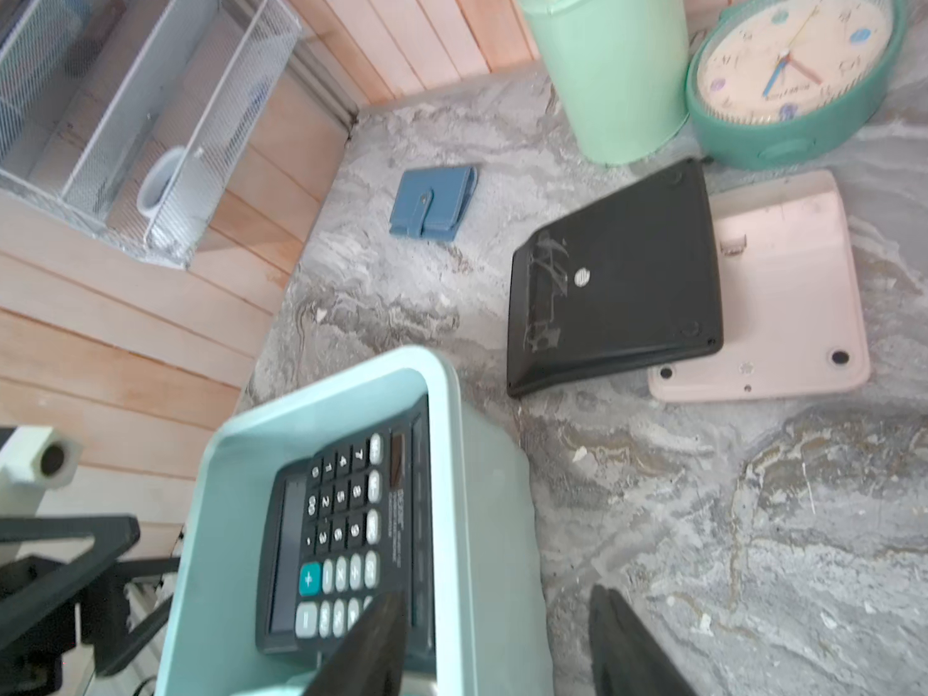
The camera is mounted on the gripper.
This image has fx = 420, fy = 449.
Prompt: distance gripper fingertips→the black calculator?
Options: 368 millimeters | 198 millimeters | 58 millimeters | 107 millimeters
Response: 198 millimeters

